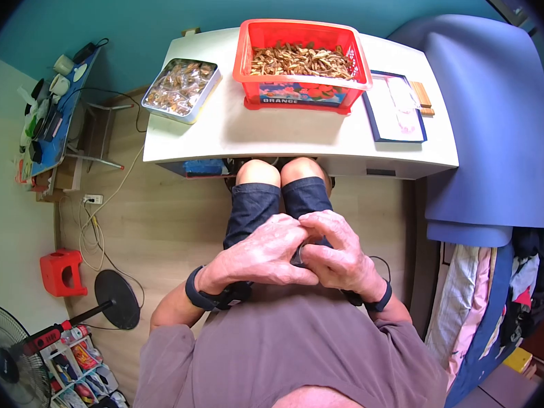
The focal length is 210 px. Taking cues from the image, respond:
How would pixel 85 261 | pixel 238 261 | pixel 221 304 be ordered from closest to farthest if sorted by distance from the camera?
pixel 238 261, pixel 221 304, pixel 85 261

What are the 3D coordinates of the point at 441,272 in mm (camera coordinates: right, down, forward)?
(641, 255, 571)

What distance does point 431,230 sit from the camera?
24.78 inches

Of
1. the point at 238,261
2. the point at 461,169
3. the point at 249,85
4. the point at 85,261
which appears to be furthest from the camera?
the point at 85,261

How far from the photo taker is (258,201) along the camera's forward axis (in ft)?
1.538

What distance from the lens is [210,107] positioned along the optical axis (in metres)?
0.508

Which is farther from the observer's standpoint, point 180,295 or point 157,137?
point 157,137

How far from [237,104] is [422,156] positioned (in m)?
0.545

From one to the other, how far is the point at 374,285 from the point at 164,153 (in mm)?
569

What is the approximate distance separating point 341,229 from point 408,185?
0.836m

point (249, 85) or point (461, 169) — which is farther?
point (461, 169)

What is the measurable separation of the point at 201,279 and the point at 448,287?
2.547 ft

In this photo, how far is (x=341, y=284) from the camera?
28.1 cm

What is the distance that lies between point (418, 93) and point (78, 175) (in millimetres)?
1817

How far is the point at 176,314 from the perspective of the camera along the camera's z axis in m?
0.267

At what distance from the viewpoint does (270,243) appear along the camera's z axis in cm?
26.4

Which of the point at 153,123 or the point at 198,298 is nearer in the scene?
the point at 198,298

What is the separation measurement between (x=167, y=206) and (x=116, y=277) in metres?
0.545

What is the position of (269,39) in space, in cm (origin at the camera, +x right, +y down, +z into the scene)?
(-0.5, -44.8, 44.4)

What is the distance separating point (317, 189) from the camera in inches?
19.03

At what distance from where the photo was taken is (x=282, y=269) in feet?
0.846

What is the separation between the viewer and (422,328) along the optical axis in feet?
1.951

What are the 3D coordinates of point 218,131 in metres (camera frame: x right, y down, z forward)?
(-0.135, -0.186, 0.505)
